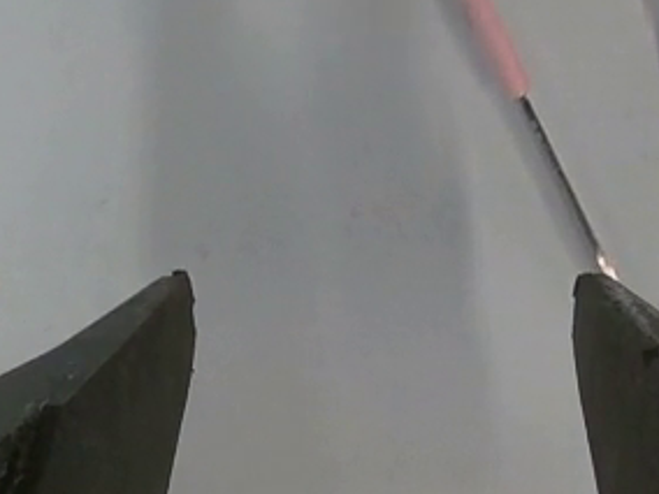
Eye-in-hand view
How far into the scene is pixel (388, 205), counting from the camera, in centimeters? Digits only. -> 20.4
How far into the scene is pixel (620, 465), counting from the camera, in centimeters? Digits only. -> 11.8
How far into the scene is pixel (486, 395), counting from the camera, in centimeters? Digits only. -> 20.5
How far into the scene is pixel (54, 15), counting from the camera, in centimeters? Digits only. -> 20.8
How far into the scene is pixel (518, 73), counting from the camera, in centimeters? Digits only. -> 19.8
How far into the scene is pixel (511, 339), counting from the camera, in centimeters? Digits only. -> 20.4
